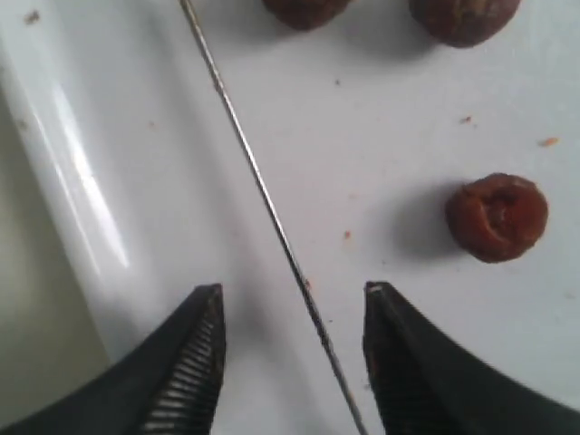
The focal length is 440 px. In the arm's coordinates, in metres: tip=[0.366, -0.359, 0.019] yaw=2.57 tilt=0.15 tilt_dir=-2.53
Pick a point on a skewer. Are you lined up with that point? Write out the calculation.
Skewer: at (314, 316)
Going straight down, the gripper lands at: (288, 275)
Offset right in the image ≈ 0.008 m
Offset up in the image ≈ -0.015 m
Image right, in the arm's axes = (cos(yaw), sin(yaw)) = (cos(2.57), sin(2.57)) = (-0.841, 0.541)
Image up, in the arm's axes = (-sin(yaw), cos(yaw)) = (-0.541, -0.841)
Move = offset right × image right + offset up × image up = 0.008 × (-0.841, 0.541) + (-0.015) × (-0.541, -0.841) = (0.001, 0.017) m
New position = tip + move = (0.366, -0.359) + (0.001, 0.017) = (0.367, -0.342) m
Length of the move = √(0.001² + 0.017²) = 0.017 m
Lined up (within 0.02 m)? 0.017 < 0.02, so yes
